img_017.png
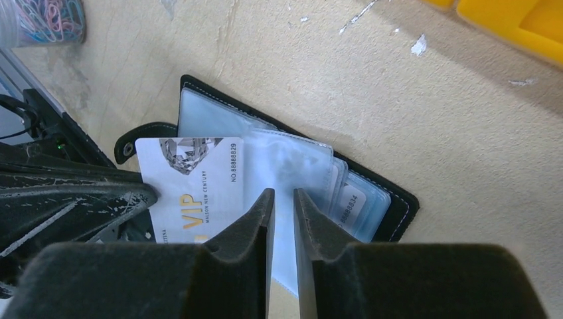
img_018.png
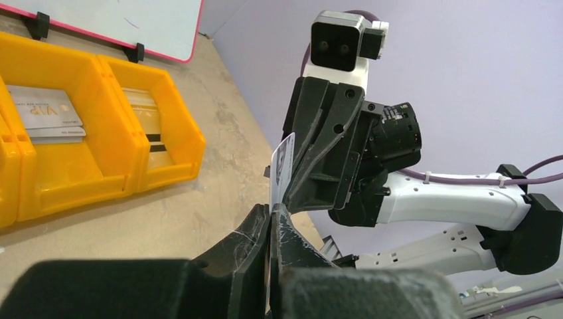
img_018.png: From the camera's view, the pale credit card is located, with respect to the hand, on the left.
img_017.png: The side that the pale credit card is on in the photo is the left.
